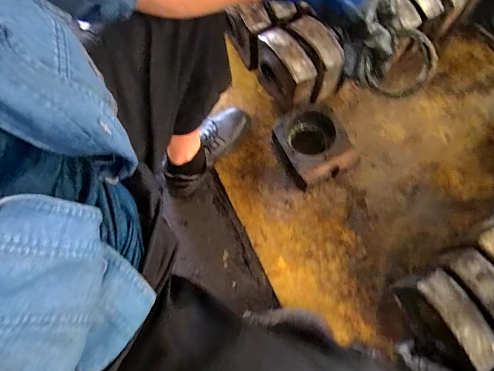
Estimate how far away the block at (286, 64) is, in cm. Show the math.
Opposite edges: (258, 34), (308, 102)
Physical size ≈ 21.5 cm
Size in pixels = √((308 - 258)² + (102 - 34)²) = 84 px
Focal length ≈ 330 px
Distance = focal length × physical size / size in pixels = 330 × 21.5 / 84 = 84.5 cm
